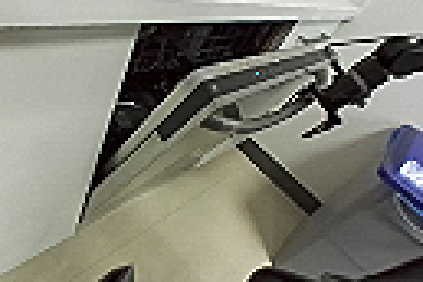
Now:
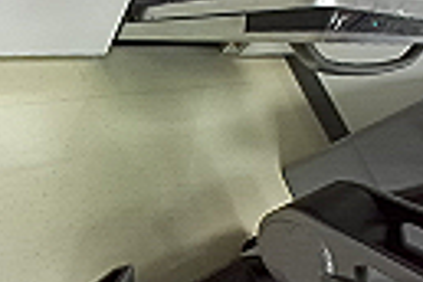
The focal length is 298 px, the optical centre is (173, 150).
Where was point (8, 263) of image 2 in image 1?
out of view
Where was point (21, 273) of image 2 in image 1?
out of view
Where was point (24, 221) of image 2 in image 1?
out of view
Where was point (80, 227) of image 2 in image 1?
out of view
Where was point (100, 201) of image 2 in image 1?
out of view
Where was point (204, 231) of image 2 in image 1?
out of view
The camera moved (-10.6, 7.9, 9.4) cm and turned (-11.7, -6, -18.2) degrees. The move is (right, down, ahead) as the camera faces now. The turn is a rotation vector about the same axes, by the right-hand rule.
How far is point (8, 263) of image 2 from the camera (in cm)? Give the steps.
In image 1: out of view, so can't triangulate
Estimated depth ≈ 70.9 cm
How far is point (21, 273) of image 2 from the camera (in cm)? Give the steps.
In image 1: out of view, so can't triangulate
Estimated depth ≈ 71.4 cm
